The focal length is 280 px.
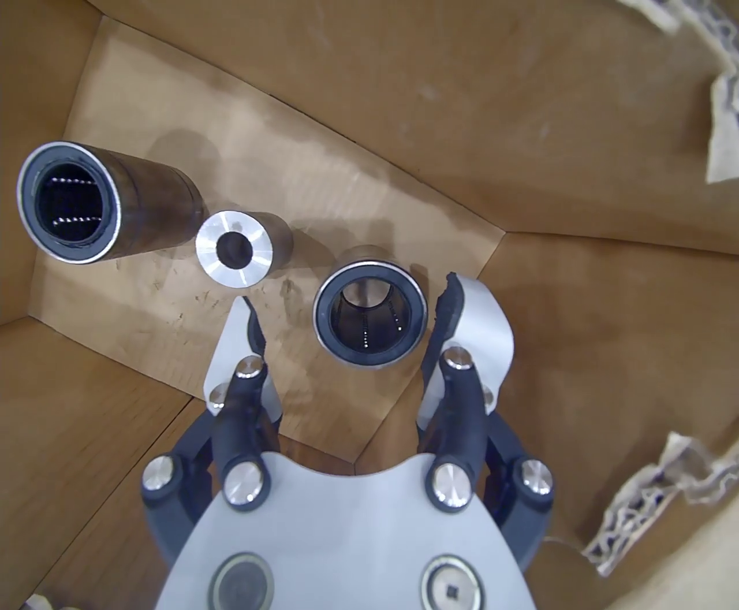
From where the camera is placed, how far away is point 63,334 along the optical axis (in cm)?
19.4

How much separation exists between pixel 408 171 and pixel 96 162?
15.0 cm

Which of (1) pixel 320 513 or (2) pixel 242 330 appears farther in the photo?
(2) pixel 242 330

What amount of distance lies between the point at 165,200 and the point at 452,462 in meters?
0.168

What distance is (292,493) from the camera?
0.056m

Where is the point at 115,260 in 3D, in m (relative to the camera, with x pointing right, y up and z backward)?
(-0.168, 0.023, -0.182)

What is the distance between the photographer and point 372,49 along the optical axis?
0.227 feet

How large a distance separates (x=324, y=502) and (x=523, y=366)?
102mm

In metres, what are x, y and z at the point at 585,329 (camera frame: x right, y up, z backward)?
(0.083, -0.013, -0.098)

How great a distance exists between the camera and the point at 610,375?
0.082 meters

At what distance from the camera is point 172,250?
0.594ft

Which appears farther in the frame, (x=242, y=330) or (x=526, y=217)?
(x=526, y=217)

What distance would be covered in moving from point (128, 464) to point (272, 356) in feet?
0.329

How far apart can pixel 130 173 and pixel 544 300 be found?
19.6 cm

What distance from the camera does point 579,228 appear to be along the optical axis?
4.26 inches

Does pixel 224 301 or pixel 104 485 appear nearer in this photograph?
pixel 104 485

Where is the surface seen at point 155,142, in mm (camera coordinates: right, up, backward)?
(-127, 94, -163)

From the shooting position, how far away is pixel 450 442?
0.065 meters

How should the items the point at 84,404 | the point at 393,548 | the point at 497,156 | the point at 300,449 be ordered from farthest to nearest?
the point at 300,449 → the point at 84,404 → the point at 497,156 → the point at 393,548

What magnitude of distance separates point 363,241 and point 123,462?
191 millimetres

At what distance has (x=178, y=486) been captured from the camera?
0.203ft

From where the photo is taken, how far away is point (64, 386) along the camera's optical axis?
0.164 m

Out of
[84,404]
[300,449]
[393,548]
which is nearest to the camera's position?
[393,548]
